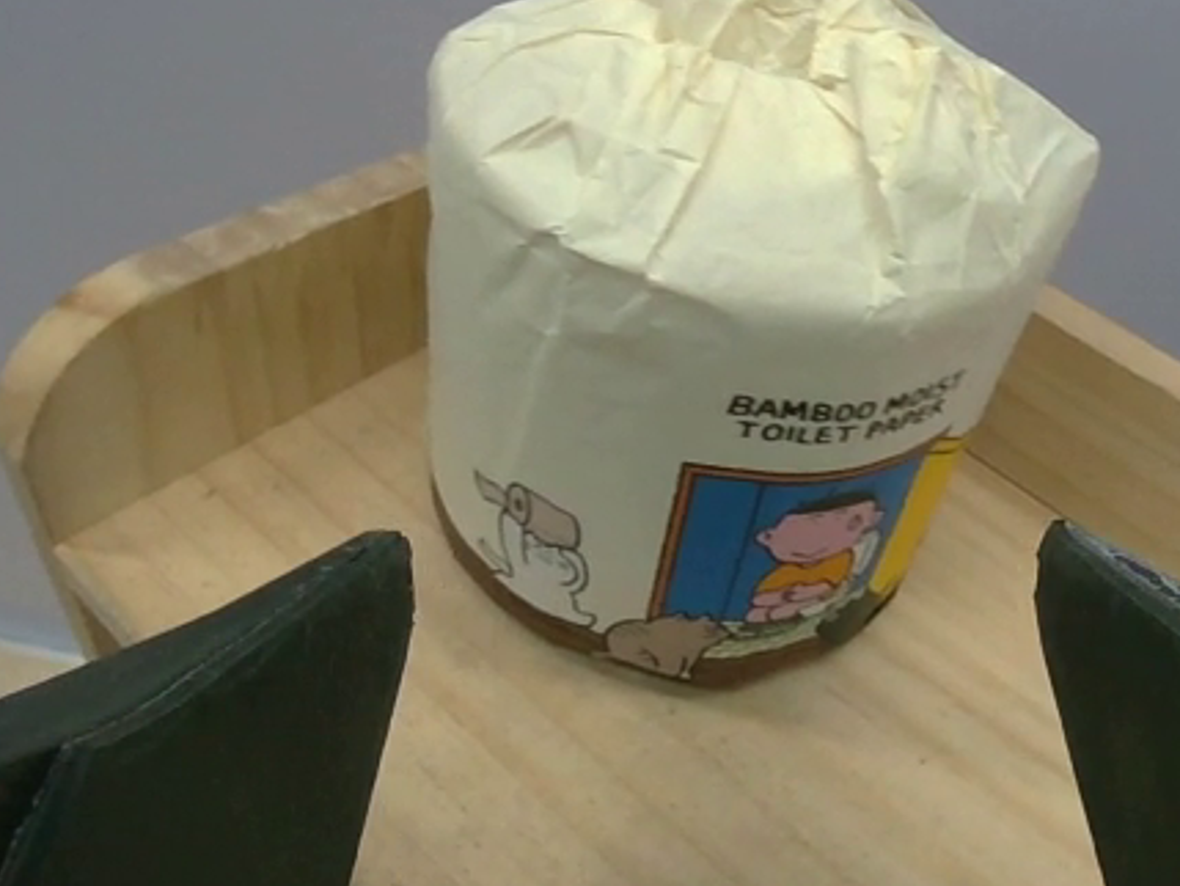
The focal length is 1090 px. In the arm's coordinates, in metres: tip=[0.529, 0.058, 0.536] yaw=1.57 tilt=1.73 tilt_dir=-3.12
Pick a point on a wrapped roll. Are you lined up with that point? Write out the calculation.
Wrapped roll: at (738, 295)
Where the gripper would land if lowered vertically: (644, 854)
Error right in the image ≈ -0.001 m
Error up in the image ≈ 0.032 m
Image right, in the arm's axes = (cos(yaw), sin(yaw)) = (cos(1.57), sin(1.57)) = (0.001, 1.000)
Image up, in the arm's axes = (-sin(yaw), cos(yaw)) = (-1.000, 0.001)
Move = error right × image right + error up × image up = -0.001 × (0.001, 1.000) + 0.032 × (-1.000, 0.001) = (-0.032, -0.001) m
New position = tip + move = (0.529, 0.058) + (-0.032, -0.001) = (0.497, 0.057) m
Length of the move = √((-0.032)² + (-0.001)²) = 0.032 m
Lined up (within 0.02 m)? 0.032 ≥ 0.02, so no
